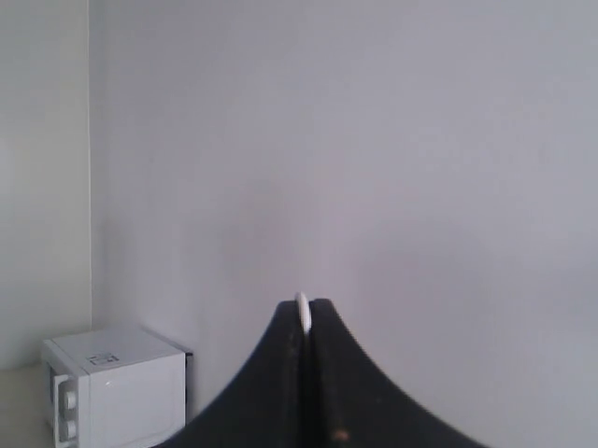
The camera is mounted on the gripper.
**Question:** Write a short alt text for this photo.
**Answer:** A dark gripper points toward a plain pale wall, with a white box-like object at the lower left.

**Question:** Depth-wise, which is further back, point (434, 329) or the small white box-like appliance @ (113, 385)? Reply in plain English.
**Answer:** Between point (434, 329) and the small white box-like appliance @ (113, 385), the object deeper in the scene is the small white box-like appliance @ (113, 385).

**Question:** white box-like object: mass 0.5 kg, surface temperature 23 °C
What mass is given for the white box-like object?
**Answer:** The mass given for the white box-like object is 0.5 kg.

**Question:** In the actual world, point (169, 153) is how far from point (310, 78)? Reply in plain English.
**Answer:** Point (310, 78) lies at a distance from point (169, 153) of about 68.4 centimetres.

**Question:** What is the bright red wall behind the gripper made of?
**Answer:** The wall isn't red; it's pale grey.

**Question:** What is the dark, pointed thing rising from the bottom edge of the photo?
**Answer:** The gripper

